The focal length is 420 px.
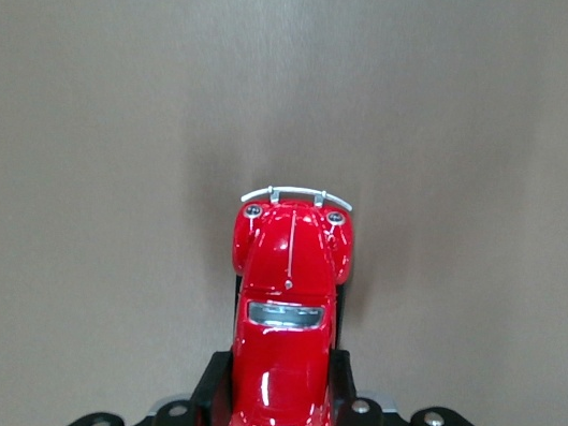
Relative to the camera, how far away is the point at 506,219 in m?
0.162

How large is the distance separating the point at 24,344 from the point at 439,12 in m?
0.219

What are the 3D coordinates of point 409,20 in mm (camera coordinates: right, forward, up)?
(47, 155, 73)

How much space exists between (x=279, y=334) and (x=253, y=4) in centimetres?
12.2

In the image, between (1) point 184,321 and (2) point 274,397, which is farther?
(1) point 184,321

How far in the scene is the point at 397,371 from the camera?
0.174m

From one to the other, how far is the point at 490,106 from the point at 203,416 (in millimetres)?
149

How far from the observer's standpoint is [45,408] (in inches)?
7.45

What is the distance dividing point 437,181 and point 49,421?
0.651 feet

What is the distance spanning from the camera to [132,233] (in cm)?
17.5

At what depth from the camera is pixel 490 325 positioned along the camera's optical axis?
0.168 meters

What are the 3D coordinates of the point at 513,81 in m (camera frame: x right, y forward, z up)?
(0.088, 0.155, 0.051)

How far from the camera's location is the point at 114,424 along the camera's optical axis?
11.2cm

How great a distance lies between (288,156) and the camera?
0.165 m

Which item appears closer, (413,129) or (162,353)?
(413,129)

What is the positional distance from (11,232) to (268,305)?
117 mm

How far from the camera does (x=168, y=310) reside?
178 millimetres

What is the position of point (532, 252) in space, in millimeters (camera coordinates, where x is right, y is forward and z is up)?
(101, 163, -16)

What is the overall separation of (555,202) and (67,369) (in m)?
0.218

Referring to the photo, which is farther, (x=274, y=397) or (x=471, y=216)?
(x=471, y=216)

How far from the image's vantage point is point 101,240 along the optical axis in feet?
0.578
